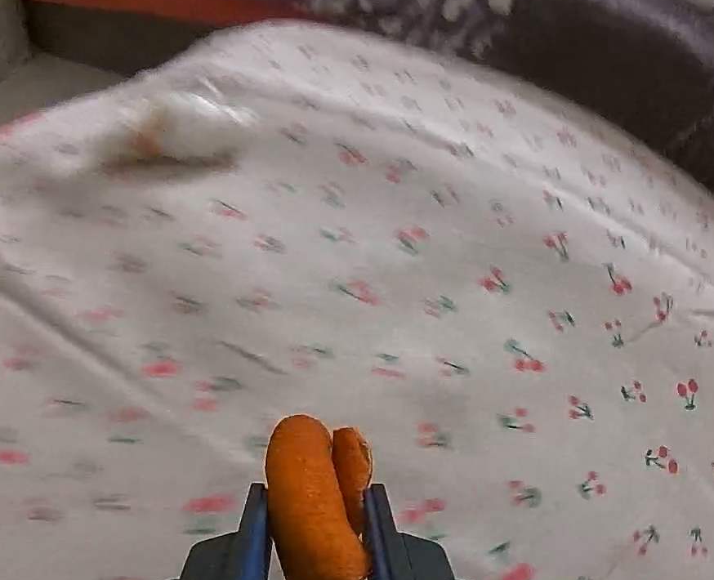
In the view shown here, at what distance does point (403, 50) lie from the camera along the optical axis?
38.1 cm

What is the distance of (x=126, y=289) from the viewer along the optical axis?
0.684 feet

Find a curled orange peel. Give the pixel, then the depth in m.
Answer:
(321, 523), 0.097 m

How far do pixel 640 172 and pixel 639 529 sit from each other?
24.2cm

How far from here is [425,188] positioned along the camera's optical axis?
25.8 cm

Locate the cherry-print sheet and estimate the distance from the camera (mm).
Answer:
(484,302), 221 mm

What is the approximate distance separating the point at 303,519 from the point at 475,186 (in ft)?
0.68

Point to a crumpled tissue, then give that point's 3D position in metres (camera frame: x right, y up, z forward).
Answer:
[182,127], at (-0.091, 0.091, 0.251)

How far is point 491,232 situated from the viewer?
243mm

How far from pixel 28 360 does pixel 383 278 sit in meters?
0.16

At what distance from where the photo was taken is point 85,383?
0.591ft

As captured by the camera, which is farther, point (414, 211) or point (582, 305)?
point (414, 211)

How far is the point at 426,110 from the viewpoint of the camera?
30.8 cm

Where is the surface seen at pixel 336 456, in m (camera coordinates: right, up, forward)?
(-0.005, -0.041, 0.122)

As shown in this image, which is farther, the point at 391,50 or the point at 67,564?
the point at 391,50

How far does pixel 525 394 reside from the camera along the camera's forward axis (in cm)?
19.3

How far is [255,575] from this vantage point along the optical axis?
0.08 metres

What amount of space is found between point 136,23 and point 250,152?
2.234 ft

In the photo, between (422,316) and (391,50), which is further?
(391,50)

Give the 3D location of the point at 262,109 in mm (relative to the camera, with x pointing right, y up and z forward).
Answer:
(-56, 114, 297)
